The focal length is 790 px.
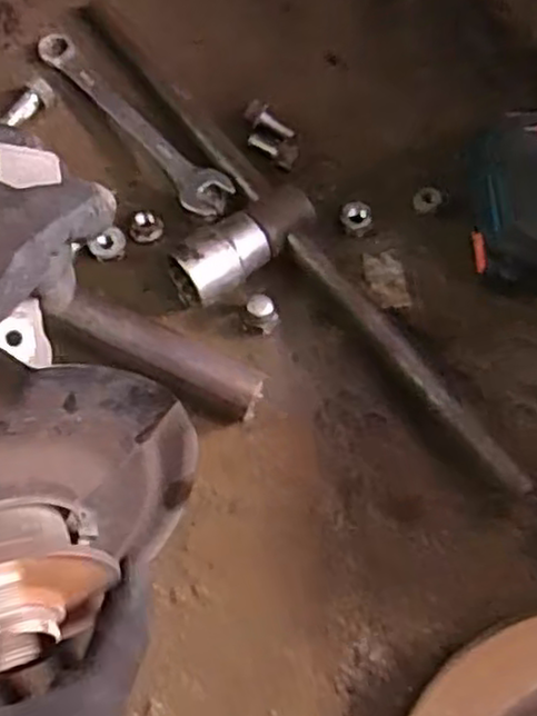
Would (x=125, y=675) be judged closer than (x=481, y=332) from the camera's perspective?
Yes

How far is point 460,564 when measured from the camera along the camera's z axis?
1.476ft

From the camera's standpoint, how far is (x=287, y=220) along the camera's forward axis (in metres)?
0.502

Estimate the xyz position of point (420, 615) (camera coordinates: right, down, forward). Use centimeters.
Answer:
(8.4, 14.2, 44.1)

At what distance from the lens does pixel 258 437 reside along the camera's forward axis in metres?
0.485

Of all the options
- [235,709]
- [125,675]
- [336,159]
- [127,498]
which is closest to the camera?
[125,675]

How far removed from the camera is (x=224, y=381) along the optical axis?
45.7 centimetres

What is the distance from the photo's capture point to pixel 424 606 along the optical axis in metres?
0.443

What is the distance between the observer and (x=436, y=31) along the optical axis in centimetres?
59.0

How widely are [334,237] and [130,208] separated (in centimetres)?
13.7

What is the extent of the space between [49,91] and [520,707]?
0.488 meters

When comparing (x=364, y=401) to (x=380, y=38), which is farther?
(x=380, y=38)

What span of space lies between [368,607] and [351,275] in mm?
205

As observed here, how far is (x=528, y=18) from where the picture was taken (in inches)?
22.79

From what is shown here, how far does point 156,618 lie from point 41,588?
131 mm

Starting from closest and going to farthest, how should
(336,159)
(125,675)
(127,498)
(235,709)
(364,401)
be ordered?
1. (125,675)
2. (127,498)
3. (235,709)
4. (364,401)
5. (336,159)

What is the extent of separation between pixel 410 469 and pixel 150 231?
9.04 inches

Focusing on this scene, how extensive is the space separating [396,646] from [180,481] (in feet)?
0.497

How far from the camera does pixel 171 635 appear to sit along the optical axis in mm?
440

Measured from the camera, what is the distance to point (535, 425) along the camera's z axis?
479 millimetres

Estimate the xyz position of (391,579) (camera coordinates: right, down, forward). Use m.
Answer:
(0.069, 0.125, 0.450)

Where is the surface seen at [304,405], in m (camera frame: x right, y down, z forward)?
(0.022, 0.029, 0.491)

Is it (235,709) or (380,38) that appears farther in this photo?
(380,38)
